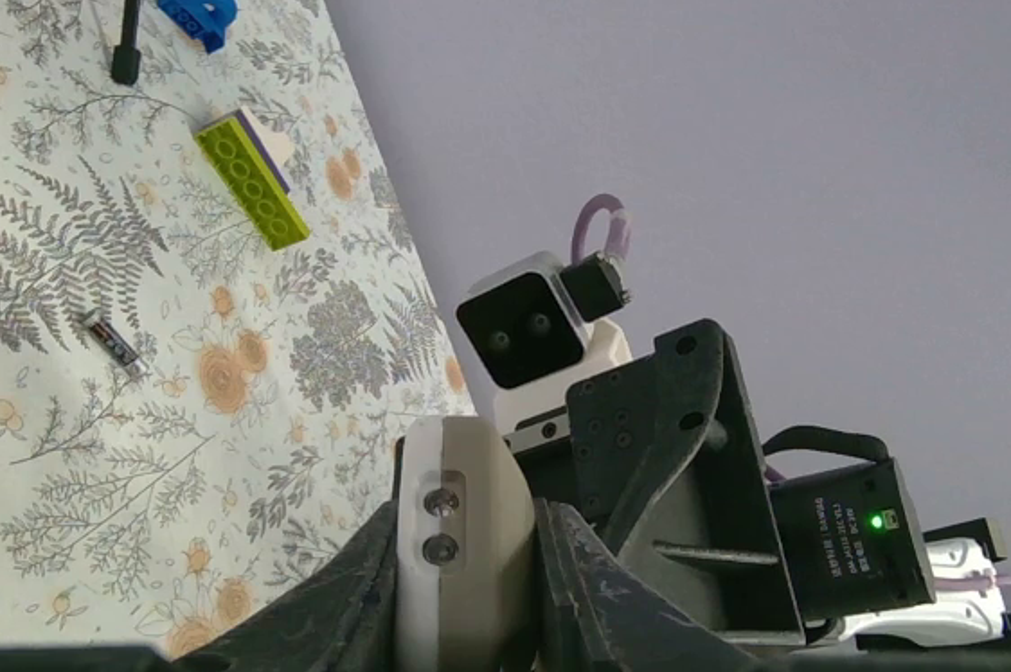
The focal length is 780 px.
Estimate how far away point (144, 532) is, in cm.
41.2
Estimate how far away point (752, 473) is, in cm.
22.6
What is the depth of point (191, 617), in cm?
42.8
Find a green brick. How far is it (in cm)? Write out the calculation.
Location: (227, 144)
Endpoints: (212, 125), (294, 243)
Span in the image = sqrt((294 - 212)**2 + (243 - 125)**2) = 144 px
Physical span ~ 9.6 cm
Depth = focal length * physical span / span in the image = 780 * 9.6 / 144 = 52.0 cm
